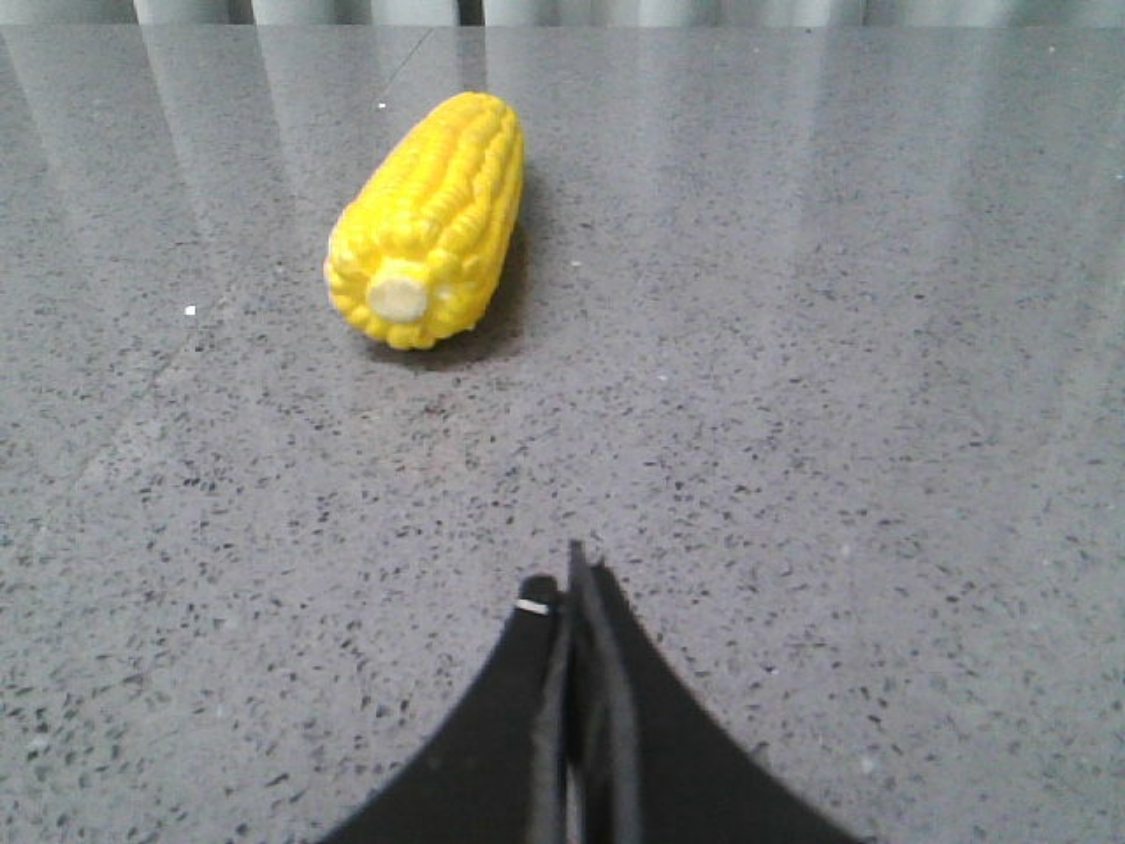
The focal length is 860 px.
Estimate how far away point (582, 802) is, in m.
0.096
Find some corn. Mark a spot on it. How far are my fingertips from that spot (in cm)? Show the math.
Where the fingertips would meet: pixel (579, 639), depth ≈ 11.7 cm
Corn: pixel (433, 217), depth ≈ 23.9 cm
Ahead = object depth − fingertip depth = 23.9 − 11.7 = 12.2 cm
Right of the fingertips ≈ -3.7 cm
Down from the fingertips ≈ -8.3 cm
Total distance = √(ahead² + right² + down²) = √(12.2² + (-3.7)² + (-8.3)²) = 15.2 cm
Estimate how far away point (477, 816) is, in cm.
6.4
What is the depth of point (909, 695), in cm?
16.4
